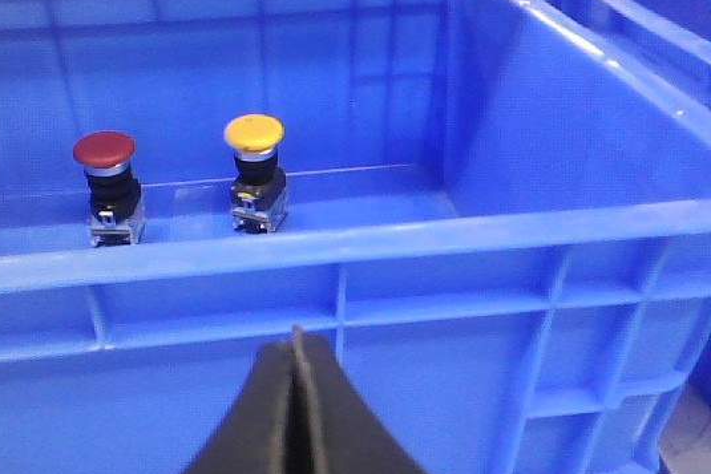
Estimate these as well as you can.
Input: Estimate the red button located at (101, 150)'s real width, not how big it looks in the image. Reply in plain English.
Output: Best guess: 0.037 m.
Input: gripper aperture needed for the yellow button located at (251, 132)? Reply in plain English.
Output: About 0.038 m.
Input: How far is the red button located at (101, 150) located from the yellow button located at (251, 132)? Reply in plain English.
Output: It comes to 0.096 m.
